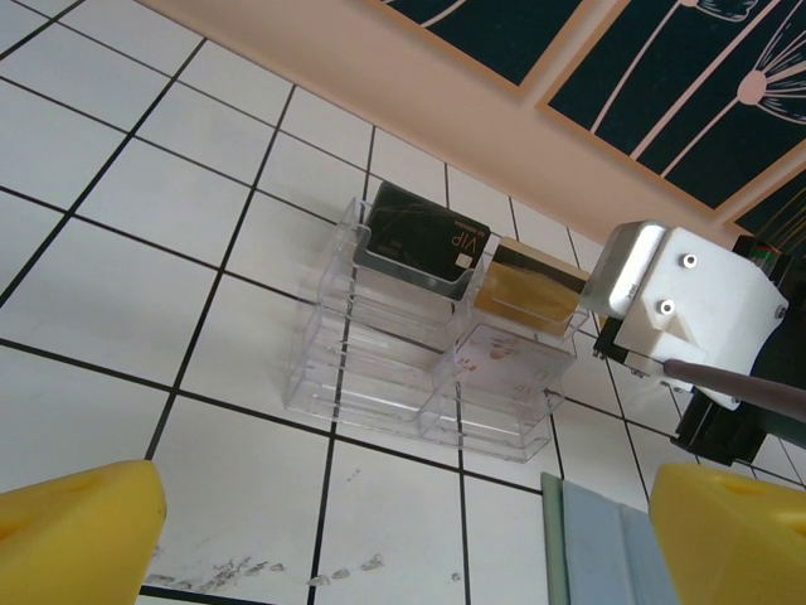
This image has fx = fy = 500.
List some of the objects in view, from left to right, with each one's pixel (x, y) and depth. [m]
1. clear acrylic card holder: [378, 347]; 0.383 m
2. black VIP card: [416, 240]; 0.319 m
3. gold card: [523, 284]; 0.355 m

